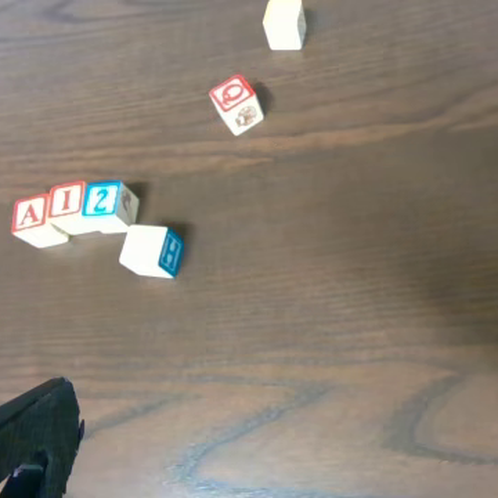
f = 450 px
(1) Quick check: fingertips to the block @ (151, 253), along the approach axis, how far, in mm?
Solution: approx. 213 millimeters
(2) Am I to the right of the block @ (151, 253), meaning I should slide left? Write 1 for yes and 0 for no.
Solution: 1
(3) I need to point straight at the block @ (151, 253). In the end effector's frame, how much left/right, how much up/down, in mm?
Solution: 99 millimeters to the left and 64 millimeters down
